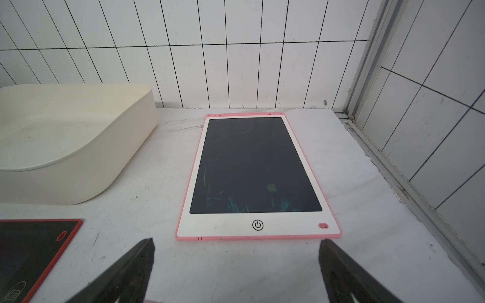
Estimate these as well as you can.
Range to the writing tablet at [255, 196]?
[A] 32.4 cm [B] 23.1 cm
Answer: [B] 23.1 cm
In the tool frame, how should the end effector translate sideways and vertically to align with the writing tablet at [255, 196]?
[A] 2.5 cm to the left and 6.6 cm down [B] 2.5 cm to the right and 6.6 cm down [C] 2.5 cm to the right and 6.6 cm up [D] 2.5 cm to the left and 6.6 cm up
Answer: [B] 2.5 cm to the right and 6.6 cm down
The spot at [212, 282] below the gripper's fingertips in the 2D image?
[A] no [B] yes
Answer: [B] yes
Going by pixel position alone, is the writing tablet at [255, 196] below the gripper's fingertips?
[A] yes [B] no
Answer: [B] no
